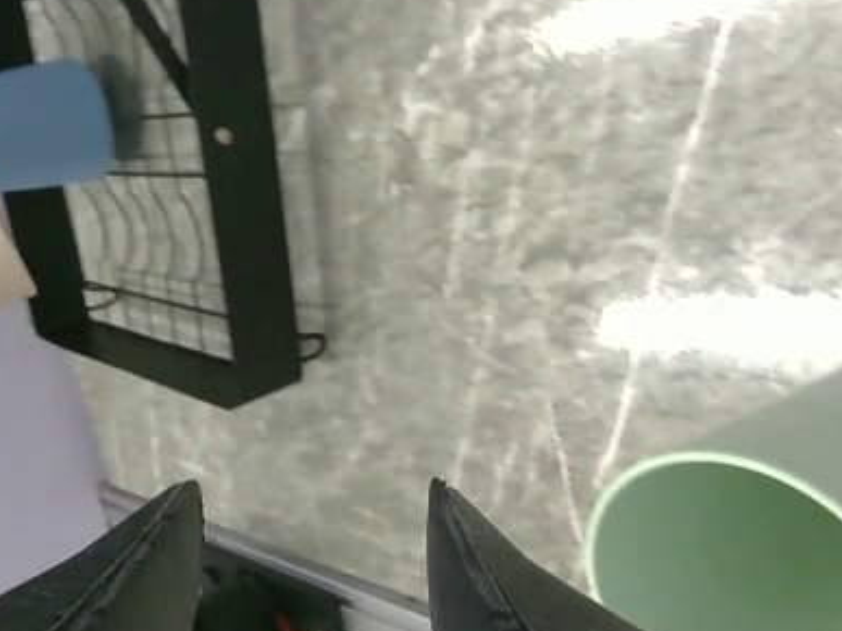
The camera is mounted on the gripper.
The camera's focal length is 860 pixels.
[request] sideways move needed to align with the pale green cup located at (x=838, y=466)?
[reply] Right 12 centimeters.
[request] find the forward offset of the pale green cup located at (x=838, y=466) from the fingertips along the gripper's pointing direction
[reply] About 4 centimeters.
